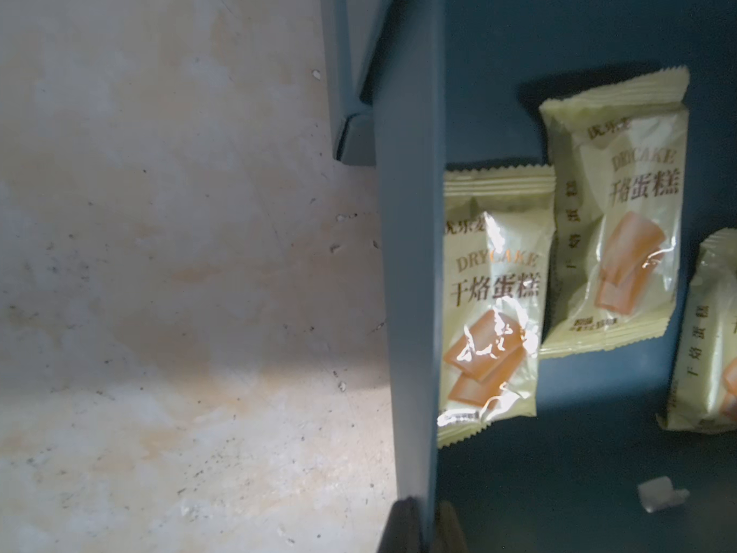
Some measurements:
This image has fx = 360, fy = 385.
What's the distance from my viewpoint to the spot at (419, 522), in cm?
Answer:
Approximately 7.7 cm.
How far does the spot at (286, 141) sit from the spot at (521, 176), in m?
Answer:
Looks like 0.115 m.
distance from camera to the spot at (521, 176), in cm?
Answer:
The camera is 11.6 cm from the spot at (521, 176).
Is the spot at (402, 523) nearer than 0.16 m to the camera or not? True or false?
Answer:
true
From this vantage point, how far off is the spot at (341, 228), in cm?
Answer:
Its depth is about 18.6 cm.
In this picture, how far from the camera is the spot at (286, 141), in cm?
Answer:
18.2 cm, roughly.
